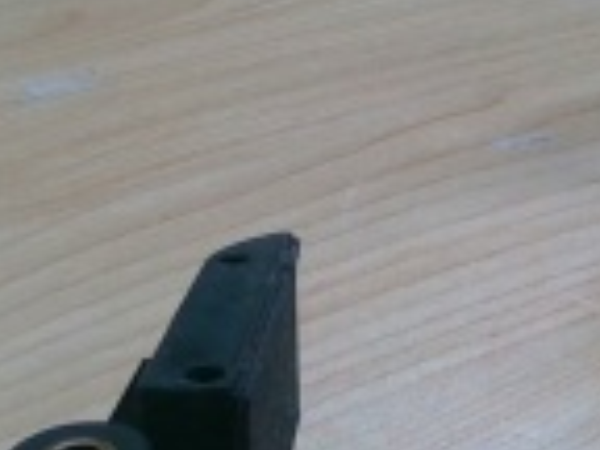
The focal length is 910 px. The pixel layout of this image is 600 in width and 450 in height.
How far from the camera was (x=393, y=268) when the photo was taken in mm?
199

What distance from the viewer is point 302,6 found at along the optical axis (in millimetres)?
296

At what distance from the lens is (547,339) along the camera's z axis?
0.600ft

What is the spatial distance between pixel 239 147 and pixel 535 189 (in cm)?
7.5

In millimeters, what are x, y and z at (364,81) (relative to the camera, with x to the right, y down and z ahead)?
(19, -41, 262)

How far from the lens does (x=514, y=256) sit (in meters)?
0.20

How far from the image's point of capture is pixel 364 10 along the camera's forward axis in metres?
0.30

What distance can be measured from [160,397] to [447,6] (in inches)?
9.94

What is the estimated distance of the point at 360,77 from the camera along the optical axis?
26.3cm

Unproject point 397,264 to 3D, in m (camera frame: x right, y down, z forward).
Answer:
(0.022, 0.009, 0.200)

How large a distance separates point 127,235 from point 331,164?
0.06 metres

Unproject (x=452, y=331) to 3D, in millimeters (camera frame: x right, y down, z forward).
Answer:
(32, 22, 184)

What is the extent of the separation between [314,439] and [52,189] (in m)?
0.09

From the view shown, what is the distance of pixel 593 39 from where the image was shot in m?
0.29

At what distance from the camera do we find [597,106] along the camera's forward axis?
257 mm

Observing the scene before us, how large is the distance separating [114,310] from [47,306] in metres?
0.01

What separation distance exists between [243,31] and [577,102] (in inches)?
4.04

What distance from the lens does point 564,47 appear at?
283mm
